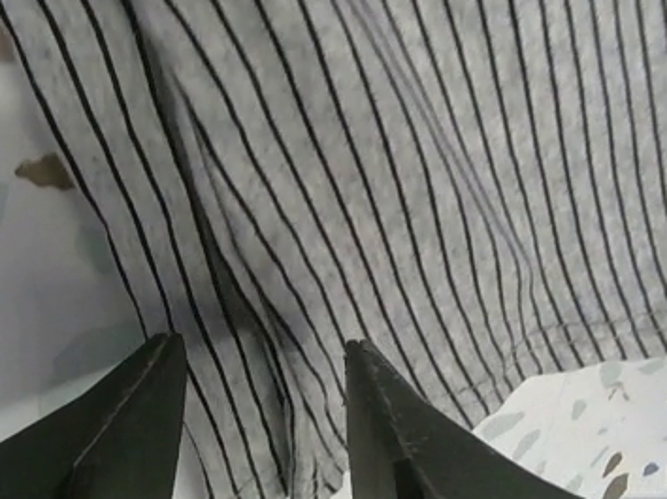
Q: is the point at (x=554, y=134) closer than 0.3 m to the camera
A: Yes
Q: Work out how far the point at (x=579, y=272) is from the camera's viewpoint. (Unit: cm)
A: 20.4 cm
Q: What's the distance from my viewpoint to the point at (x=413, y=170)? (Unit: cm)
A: 15.8 cm
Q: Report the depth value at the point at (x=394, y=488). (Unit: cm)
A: 7.7 cm
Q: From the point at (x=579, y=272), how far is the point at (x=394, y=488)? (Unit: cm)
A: 14.1 cm
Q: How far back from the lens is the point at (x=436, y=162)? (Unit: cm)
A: 16.0 cm
